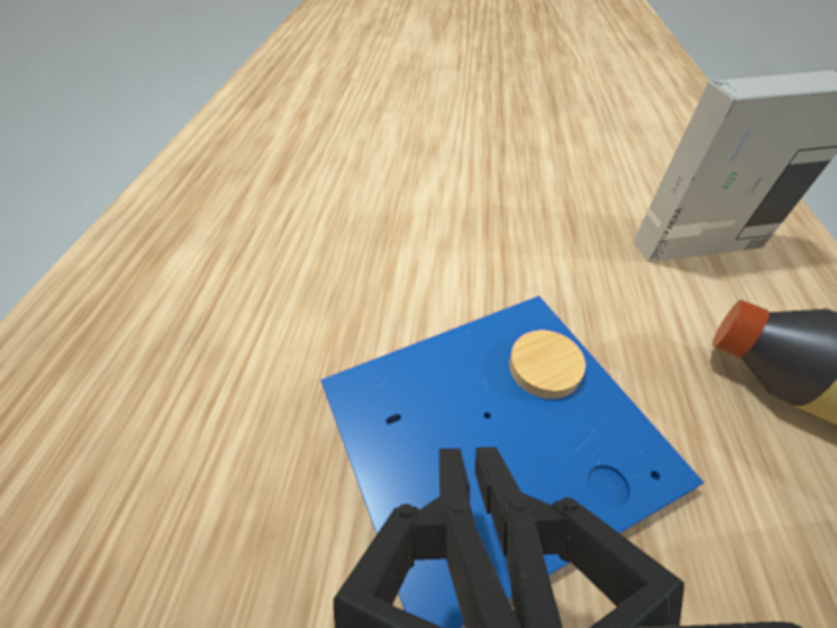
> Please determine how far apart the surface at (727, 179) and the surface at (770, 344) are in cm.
10.8 cm.
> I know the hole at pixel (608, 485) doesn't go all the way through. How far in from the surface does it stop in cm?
0.3 cm.
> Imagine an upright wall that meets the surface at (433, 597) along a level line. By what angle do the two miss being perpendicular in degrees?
0°.
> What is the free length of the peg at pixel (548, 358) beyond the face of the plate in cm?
0.9 cm.
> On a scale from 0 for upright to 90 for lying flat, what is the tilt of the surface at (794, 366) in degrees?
20°.
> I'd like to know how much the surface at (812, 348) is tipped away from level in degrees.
48°.
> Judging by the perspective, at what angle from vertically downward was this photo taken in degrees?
40°.
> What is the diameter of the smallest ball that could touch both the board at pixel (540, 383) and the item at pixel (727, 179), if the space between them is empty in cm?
9.7 cm.
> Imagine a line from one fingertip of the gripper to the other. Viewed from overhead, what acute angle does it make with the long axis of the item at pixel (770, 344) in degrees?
38°.
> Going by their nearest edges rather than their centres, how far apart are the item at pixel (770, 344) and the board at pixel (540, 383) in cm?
5.9 cm.
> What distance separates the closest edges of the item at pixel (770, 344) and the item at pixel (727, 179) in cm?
6.8 cm.
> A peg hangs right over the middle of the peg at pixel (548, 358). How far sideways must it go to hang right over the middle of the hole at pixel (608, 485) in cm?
6.8 cm.
